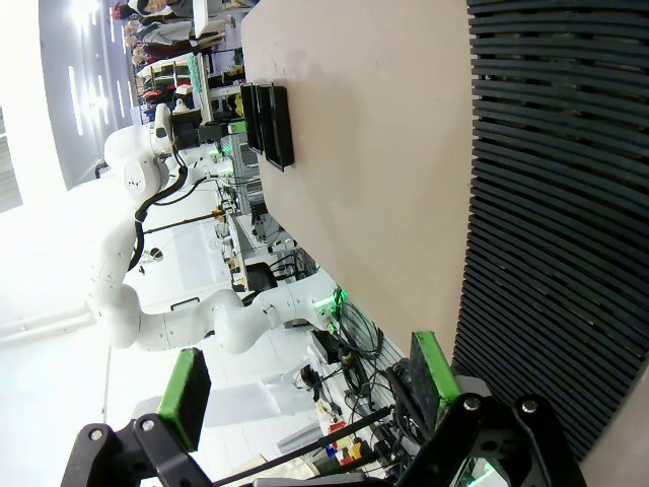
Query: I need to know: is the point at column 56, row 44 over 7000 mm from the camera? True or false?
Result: False.
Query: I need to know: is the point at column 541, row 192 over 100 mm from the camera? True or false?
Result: True.
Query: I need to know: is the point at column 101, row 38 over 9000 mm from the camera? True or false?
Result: False.
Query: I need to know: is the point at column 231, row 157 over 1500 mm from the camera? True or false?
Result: True.
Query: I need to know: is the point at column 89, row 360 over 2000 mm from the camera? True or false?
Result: True.
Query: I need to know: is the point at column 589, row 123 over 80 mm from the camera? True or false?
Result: True.
